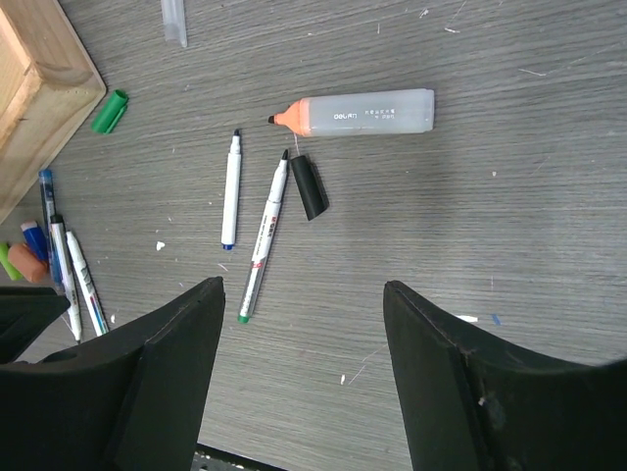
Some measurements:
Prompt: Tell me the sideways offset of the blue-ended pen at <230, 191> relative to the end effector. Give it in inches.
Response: Roughly 2.1 in to the left for the blue-ended pen at <230, 191>.

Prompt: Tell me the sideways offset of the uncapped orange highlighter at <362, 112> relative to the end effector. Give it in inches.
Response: Roughly 1.3 in to the right for the uncapped orange highlighter at <362, 112>.

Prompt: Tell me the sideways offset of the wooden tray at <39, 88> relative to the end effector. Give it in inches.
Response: Roughly 7.4 in to the left for the wooden tray at <39, 88>.

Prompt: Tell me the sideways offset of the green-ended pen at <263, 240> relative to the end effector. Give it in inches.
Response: Roughly 1.2 in to the left for the green-ended pen at <263, 240>.

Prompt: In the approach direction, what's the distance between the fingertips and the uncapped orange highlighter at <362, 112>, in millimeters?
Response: 116 mm from the fingertips.

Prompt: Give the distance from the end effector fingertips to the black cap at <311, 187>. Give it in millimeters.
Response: Around 112 mm to the black cap at <311, 187>.

